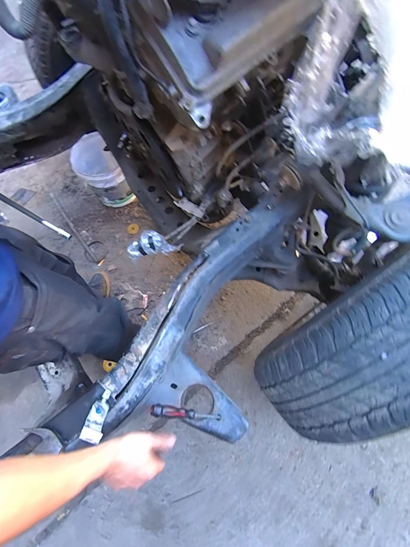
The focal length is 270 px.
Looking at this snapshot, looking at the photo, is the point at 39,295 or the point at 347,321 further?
the point at 347,321

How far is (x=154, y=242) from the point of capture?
870 mm

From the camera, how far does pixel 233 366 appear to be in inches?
45.55

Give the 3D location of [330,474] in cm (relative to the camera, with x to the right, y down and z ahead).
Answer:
(47.2, 75.6, 101.6)

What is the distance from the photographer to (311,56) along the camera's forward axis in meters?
0.375

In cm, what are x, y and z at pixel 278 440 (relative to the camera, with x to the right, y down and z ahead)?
(28.6, 64.9, 105.3)

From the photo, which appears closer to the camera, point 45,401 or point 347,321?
point 347,321

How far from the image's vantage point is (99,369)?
3.877ft

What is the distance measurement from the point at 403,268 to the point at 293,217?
0.260 metres

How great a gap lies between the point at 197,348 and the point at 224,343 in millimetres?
121

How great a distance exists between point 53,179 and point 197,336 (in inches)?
47.77

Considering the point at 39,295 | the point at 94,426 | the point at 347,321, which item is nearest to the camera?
the point at 39,295

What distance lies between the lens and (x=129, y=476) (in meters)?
0.455

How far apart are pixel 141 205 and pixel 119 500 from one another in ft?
4.218

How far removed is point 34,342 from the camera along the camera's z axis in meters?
0.455

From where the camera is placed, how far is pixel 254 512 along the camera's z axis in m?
0.981

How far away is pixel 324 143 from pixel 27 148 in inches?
43.92

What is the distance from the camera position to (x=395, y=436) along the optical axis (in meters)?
1.033

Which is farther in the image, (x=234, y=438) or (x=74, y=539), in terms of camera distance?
(x=74, y=539)

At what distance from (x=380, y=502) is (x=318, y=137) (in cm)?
126.5

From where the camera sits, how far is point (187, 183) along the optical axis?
70.6 cm

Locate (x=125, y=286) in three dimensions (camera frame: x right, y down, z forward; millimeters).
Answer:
(-381, 64, 1297)

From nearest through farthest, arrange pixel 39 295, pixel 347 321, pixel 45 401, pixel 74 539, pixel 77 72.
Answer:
pixel 39 295
pixel 347 321
pixel 77 72
pixel 74 539
pixel 45 401
